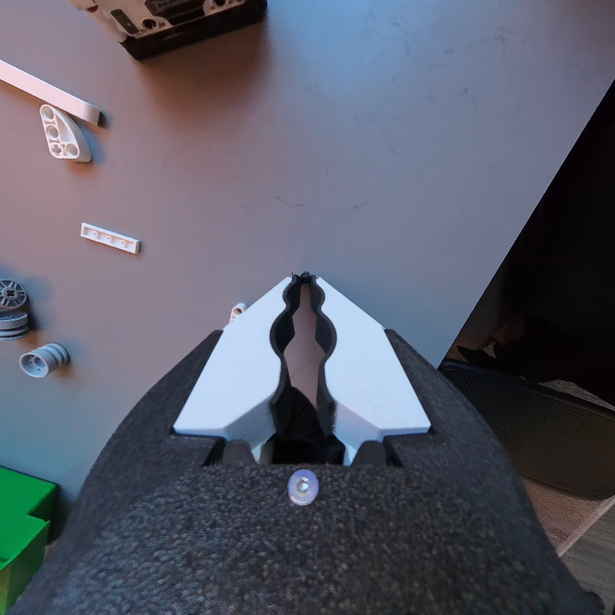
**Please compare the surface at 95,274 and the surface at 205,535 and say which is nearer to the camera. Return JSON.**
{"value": "surface at 205,535"}

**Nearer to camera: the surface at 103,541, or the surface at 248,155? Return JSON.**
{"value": "surface at 103,541"}

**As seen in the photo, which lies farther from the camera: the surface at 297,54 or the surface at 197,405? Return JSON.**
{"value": "surface at 297,54"}

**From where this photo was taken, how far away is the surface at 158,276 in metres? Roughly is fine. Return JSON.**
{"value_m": 0.16}

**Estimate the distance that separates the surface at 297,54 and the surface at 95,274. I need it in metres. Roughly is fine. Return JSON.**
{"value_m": 0.17}

